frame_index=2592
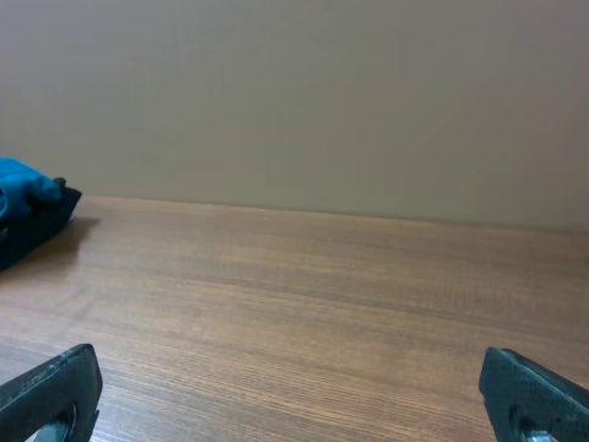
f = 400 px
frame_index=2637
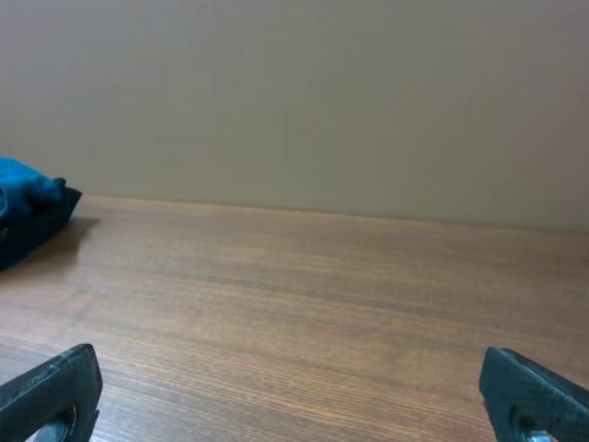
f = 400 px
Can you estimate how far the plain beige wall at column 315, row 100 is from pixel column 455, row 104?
Close to 19.2 cm.

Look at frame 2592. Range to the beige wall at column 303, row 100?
Maybe 58.5 cm.

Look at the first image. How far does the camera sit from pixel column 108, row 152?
Around 74.7 cm.

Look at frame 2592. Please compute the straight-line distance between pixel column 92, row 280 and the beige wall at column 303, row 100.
It comes to 37.8 cm.

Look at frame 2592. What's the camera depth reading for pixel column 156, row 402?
32.6 cm or so.

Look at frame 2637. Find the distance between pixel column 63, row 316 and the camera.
The depth is 43.7 cm.

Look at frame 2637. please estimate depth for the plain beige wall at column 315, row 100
Looks like 57.9 cm.

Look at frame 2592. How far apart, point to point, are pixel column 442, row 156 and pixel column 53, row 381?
That's roughly 55.8 cm.

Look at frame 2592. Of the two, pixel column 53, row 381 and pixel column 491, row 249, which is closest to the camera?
pixel column 53, row 381

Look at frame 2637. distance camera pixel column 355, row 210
It's 63.7 cm away.

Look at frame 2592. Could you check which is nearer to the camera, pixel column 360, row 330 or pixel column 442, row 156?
That would be pixel column 360, row 330.

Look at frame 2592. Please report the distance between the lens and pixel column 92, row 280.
Maybe 50.4 cm.

